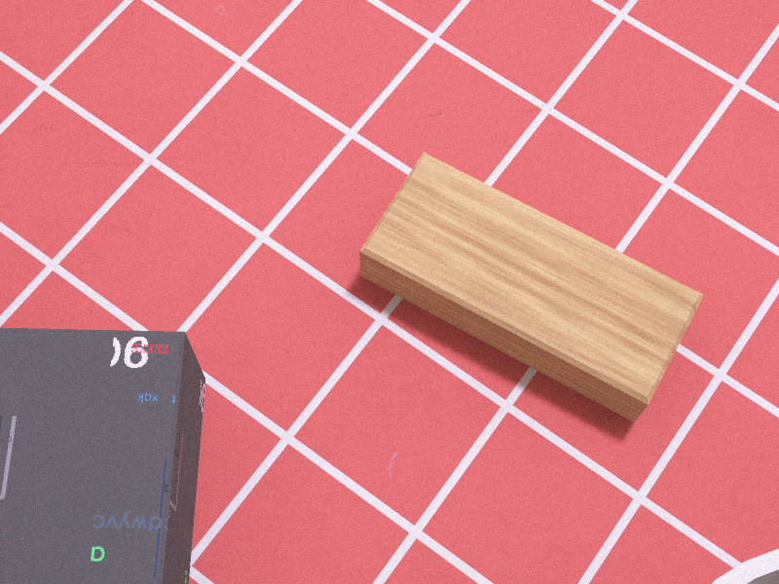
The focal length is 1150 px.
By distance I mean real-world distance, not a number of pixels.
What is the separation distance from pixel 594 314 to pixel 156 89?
144 millimetres

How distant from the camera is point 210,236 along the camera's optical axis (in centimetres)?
32.0

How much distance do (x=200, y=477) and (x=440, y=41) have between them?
0.147 metres

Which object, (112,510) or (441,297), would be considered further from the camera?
(441,297)

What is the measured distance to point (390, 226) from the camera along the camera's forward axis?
0.302m

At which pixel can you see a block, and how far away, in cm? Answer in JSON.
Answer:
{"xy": [530, 285], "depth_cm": 29.6}

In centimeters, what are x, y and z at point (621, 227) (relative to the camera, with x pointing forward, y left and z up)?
(32.3, -6.5, 1.8)

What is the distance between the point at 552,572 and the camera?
0.287m

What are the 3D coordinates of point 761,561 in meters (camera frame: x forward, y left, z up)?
(0.187, -0.060, -0.044)

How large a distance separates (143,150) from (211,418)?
83 millimetres

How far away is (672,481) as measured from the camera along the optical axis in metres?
0.296

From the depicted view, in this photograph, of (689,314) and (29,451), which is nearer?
(29,451)

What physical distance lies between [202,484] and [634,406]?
0.111m

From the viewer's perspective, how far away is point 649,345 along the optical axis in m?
0.290

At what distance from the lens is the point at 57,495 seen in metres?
0.255

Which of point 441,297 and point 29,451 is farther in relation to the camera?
point 441,297

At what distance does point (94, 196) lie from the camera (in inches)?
12.76

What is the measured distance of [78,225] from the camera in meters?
0.321
